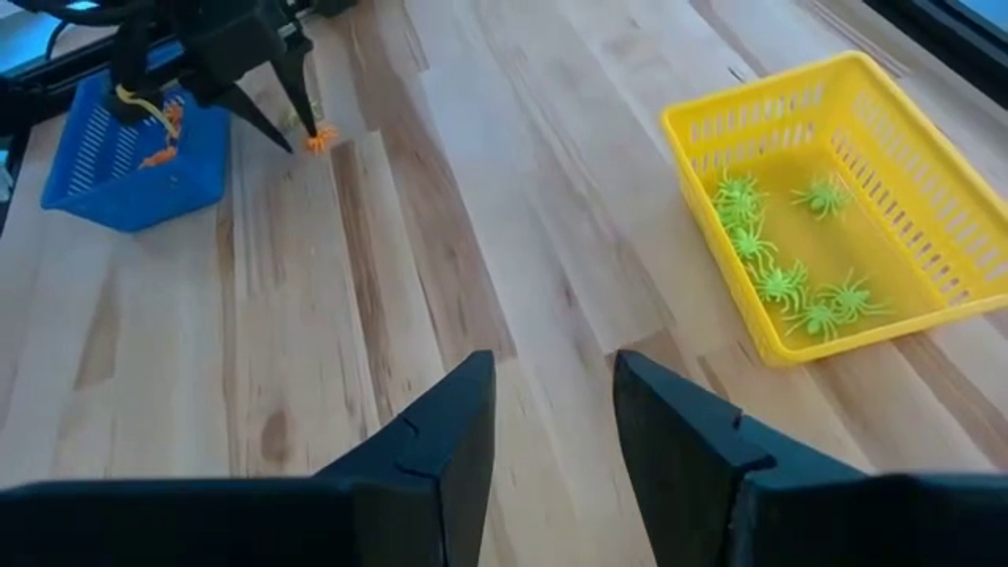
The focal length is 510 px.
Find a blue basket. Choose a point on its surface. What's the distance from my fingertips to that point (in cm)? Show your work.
Where the fingertips would meet: pixel (565, 371), depth: about 10.9 cm
Blue basket: pixel (128, 197), depth: about 37.7 cm
Forward = object depth - fingertip depth = 37.7 - 10.9 = 26.8 cm
Right of the fingertips: about -29.9 cm
Down from the fingertips: about -8.3 cm
Distance = sqrt(forward^2 + right^2 + down^2) = sqrt(26.8^2 + (-29.9)^2 + (-8.3)^2) = 41.0 cm
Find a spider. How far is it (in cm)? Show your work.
Location: (824, 196)
Edge pixels: (808, 188), (842, 210)
Apparent size = sqrt((842 - 808)^2 + (210 - 188)^2) = 40 px
Actual size: about 2.2 cm
Depth = focal length * actual size / apparent size = 510 * 2.2 / 40 = 28.1 cm
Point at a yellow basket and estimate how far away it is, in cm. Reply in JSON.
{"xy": [821, 120], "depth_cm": 29.6}
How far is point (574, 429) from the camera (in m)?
0.27
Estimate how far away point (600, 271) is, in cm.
30.8
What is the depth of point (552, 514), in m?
0.25
